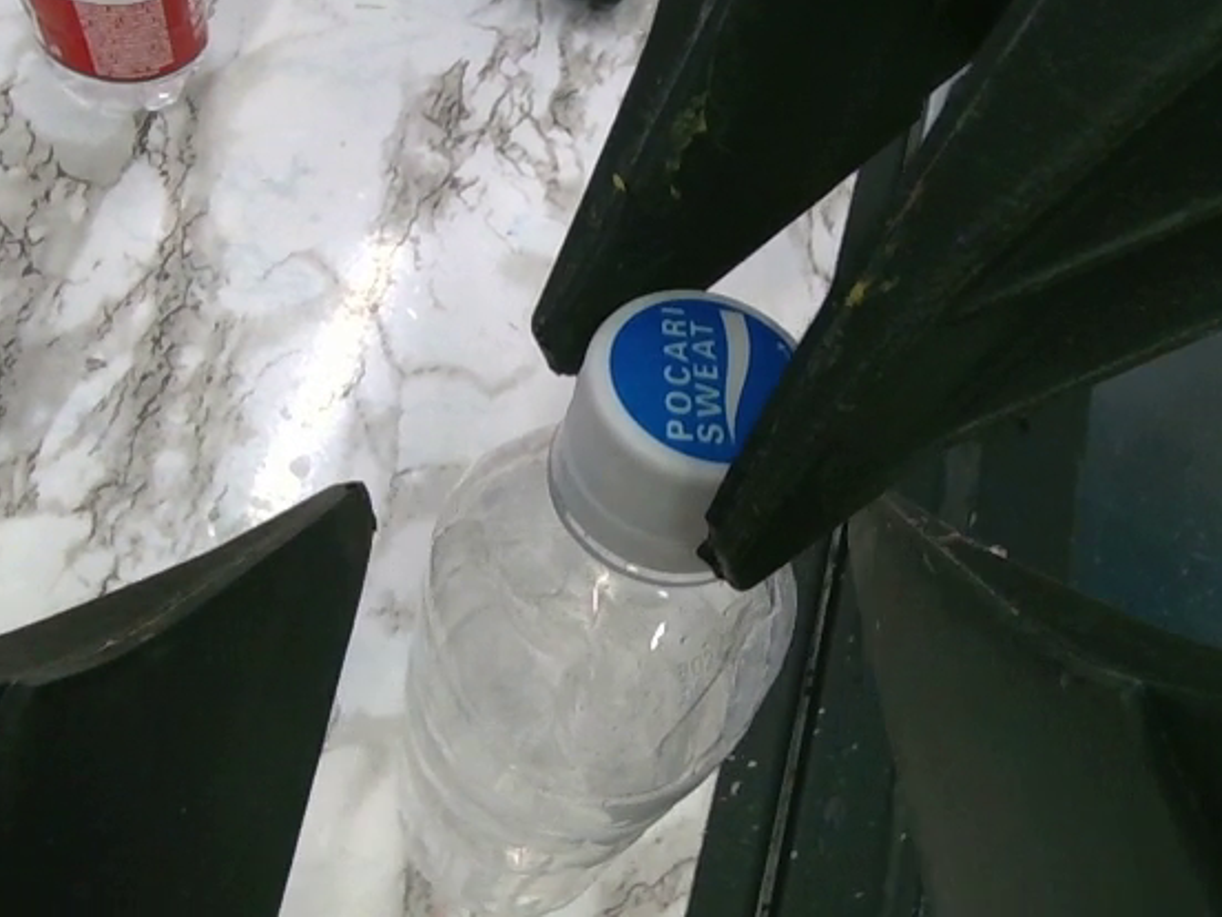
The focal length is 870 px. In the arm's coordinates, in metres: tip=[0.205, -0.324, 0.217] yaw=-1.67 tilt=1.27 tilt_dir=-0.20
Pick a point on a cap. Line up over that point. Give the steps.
Cap: at (685, 364)
Where the gripper would land: (606, 505)
Gap right in the picture ≈ -0.007 m (measured parallel to the ground, though from here the point appears right of the landing spot)
Gap up in the picture ≈ 0.001 m
Picture right, in the arm's axes = (cos(yaw), sin(yaw)) = (cos(-1.67), sin(-1.67)) = (-0.099, -0.995)
Picture up, in the arm's axes = (-sin(yaw), cos(yaw)) = (0.995, -0.099)
Move = gap right * picture right + gap up * picture up = -0.007 * (-0.099, -0.995) + 0.001 * (0.995, -0.099) = (0.002, 0.007) m
New position = tip + move = (0.205, -0.324) + (0.002, 0.007) = (0.207, -0.317) m
Length of the move = sqrt(0.002^2 + 0.007^2) = 0.007 m
Already lined up (within 0.02 m)? 0.007 < 0.02, so yes
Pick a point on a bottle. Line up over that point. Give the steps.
Bottle: at (585, 674)
Where the gripper would land: (606, 505)
Gap right in the picture ≈ -0.008 m
Gap up in the picture ≈ -0.029 m
Picture right, in the arm's axes = (cos(yaw), sin(yaw)) = (cos(-1.67), sin(-1.67)) = (-0.099, -0.995)
Picture up, in the arm's axes = (-sin(yaw), cos(yaw)) = (0.995, -0.099)
Move = gap right * picture right + gap up * picture up = -0.008 * (-0.099, -0.995) + (-0.029) * (0.995, -0.099) = (-0.028, 0.011) m
New position = tip + move = (0.205, -0.324) + (-0.028, 0.011) = (0.177, -0.313) m
Length of the move = sqrt((-0.028)^2 + 0.011^2) = 0.030 m
Already lined up (within 0.02 m)? 0.030 >= 0.02, so no
